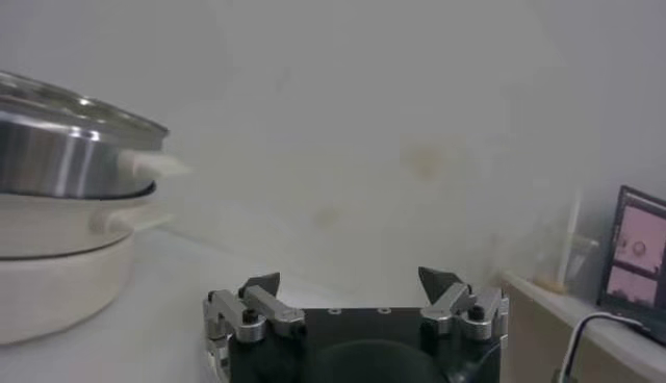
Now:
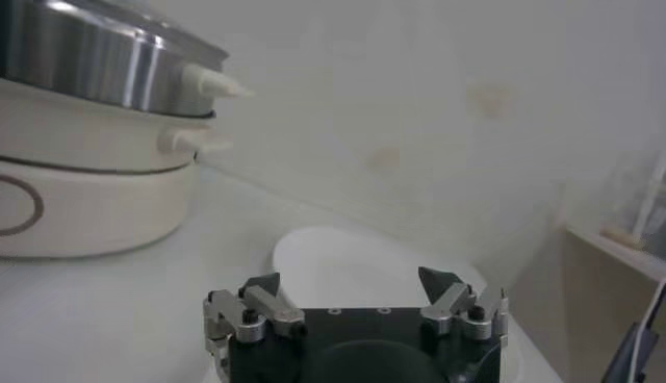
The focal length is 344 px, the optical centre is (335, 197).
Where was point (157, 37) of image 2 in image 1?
[93, 132]
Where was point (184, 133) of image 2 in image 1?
[120, 213]
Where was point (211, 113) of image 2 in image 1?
[151, 187]
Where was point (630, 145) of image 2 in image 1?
[547, 200]
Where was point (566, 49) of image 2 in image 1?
[487, 118]
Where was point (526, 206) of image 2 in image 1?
[463, 257]
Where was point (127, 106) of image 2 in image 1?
[59, 196]
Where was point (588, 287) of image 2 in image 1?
[525, 332]
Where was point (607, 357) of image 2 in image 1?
out of view
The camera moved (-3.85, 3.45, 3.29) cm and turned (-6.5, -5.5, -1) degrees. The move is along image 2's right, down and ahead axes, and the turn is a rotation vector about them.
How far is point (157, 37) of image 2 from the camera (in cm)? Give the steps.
In image 1: (93, 132)
Lens distortion: small
Without the rotation = (93, 132) rotated by (6.5, 5.5, 1) degrees = (135, 92)
Disparity in y = 92 - 37 = 55 px
Pixels from centre = 92 - 197 = -105 px
Depth = (focal length * move down - pixels from centre * move ahead) / disparity = (344 * 3.45 - (-105) * 3.29) / 55 = (1186.8 - (-345.45)) / 55 = 1532.25 / 55 = 27.9 cm
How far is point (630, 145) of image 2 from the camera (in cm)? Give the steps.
In image 1: (547, 200)
Lens distortion: small
Without the rotation = (547, 200) rotated by (6.5, 5.5, 1) degrees = (597, 164)
Disparity in x = 597 - 630 = -33 px
Pixels from centre = 597 - 335 = 262 px
Depth = (focal length * move right - pixels from centre * move ahead) / disparity = (344 * (-3.85) - 262 * 3.29) / (-33) = (-1324.4 - 861.98) / (-33) = -2186.38 / (-33) = 66.3 cm
